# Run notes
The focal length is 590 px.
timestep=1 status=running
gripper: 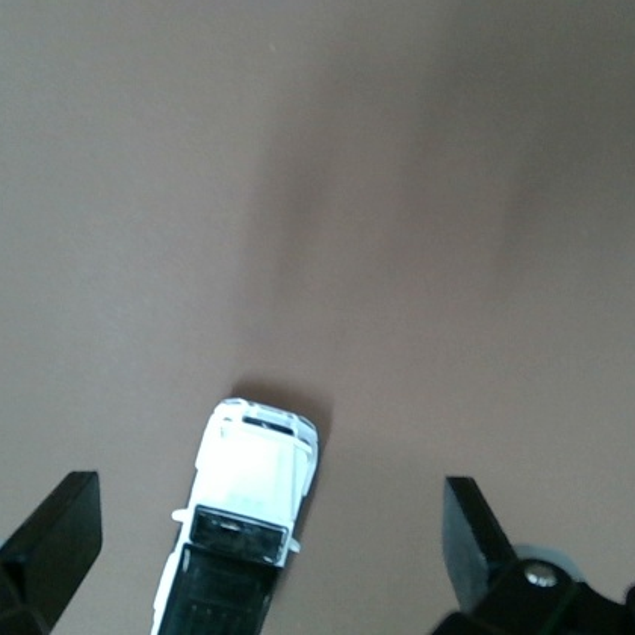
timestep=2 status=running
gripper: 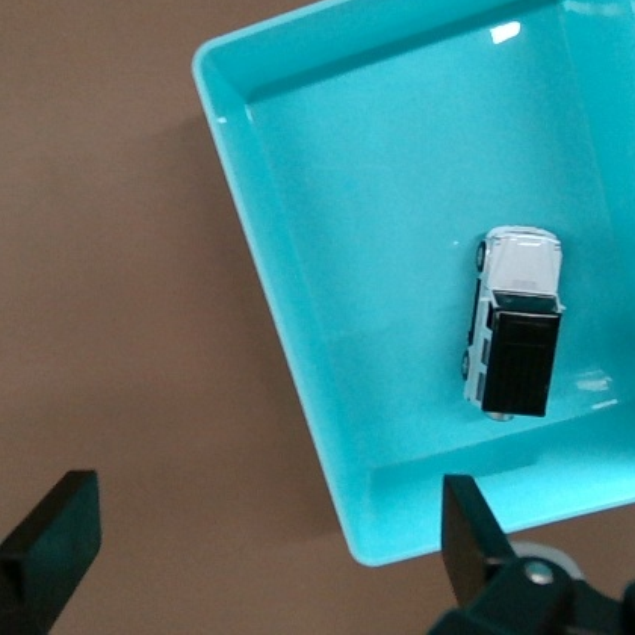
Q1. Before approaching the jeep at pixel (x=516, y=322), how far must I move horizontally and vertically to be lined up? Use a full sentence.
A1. You point straight at the jeep at pixel (x=516, y=322) after moving 14.2 cm to the right and 0.4 cm up.

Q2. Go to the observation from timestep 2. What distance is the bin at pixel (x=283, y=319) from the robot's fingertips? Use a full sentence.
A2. The bin at pixel (x=283, y=319) sits 18.4 cm from the gripper's fingertips.

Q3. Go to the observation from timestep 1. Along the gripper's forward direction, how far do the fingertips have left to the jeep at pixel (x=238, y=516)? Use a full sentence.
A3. Along the tool axis, the jeep at pixel (x=238, y=516) sits beyond the tool tip by 8.3 cm.

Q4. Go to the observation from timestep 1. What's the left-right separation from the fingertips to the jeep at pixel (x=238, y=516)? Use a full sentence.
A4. Laterally, the jeep at pixel (x=238, y=516) lies away from the gripper tips by 2.2 cm to the left.

